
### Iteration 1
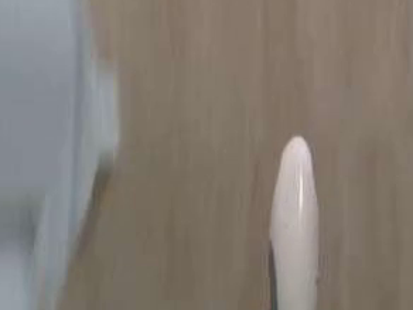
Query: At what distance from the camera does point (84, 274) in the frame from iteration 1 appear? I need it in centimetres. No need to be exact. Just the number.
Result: 64
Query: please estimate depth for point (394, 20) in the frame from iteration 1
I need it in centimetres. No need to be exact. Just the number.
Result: 44

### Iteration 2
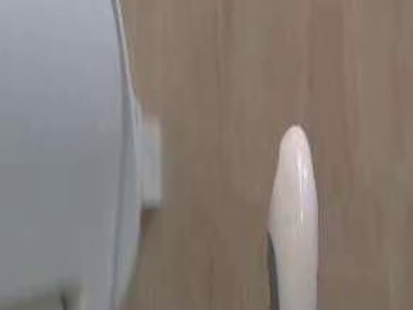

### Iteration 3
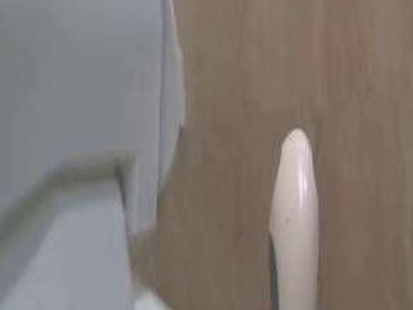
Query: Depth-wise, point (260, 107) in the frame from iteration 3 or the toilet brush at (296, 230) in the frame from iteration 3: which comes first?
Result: toilet brush at (296, 230) in the frame from iteration 3

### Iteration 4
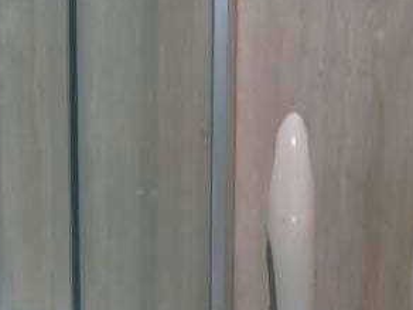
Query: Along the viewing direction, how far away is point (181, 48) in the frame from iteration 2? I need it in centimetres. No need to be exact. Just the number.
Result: 61
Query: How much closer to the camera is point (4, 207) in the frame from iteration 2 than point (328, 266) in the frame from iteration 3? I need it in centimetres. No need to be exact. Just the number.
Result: 28
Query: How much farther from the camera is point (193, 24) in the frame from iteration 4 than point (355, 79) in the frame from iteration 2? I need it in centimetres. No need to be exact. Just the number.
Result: 13
